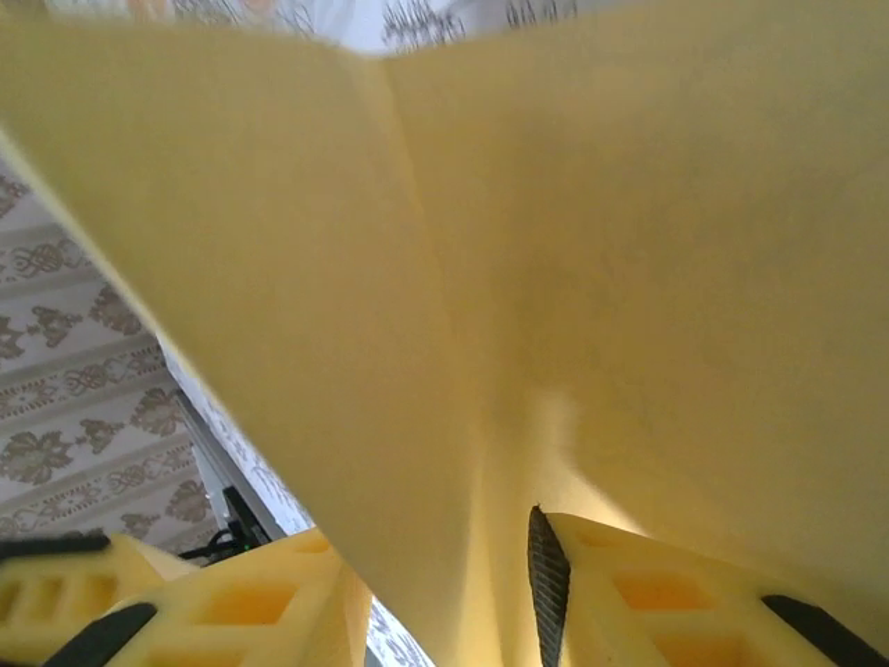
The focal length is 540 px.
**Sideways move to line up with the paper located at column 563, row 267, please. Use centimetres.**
1.8 to the right

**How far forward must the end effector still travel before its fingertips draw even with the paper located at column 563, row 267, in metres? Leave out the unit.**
0.016

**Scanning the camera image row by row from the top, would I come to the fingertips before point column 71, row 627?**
yes

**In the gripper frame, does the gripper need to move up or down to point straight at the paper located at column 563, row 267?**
up

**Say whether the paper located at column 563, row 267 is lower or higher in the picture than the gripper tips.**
higher

